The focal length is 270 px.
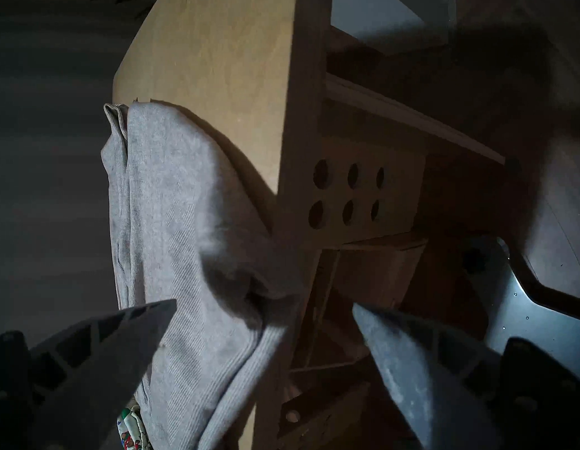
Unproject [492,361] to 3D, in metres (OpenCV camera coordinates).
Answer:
(0.050, 0.033, 0.060)

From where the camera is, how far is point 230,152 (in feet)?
0.404

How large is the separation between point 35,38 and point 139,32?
34.57 inches

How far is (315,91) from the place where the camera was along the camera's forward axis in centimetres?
9.8

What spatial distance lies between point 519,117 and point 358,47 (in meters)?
0.577

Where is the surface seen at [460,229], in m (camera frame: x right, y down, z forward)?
(0.460, 0.012, 0.718)

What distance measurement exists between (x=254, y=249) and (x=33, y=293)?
4.054ft

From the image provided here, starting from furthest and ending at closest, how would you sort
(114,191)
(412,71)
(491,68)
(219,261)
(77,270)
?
(77,270)
(412,71)
(491,68)
(114,191)
(219,261)

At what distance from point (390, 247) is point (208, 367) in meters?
0.612

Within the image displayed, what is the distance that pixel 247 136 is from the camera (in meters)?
0.112

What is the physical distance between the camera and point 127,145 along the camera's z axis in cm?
28.7

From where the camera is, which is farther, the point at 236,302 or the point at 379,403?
the point at 379,403

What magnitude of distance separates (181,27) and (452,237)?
0.788 metres

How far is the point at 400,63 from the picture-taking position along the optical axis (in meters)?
0.807

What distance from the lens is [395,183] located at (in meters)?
0.686

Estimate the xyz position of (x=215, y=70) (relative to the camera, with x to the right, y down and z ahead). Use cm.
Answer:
(-3.7, -7.8, 13.0)

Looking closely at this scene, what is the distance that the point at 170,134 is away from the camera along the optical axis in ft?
0.507

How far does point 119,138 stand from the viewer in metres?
0.292

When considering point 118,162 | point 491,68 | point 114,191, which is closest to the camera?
point 118,162

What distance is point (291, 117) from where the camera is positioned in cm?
9.5

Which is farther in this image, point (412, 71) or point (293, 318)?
point (412, 71)

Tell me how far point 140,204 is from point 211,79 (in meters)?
0.170

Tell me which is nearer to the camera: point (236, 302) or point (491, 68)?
point (236, 302)
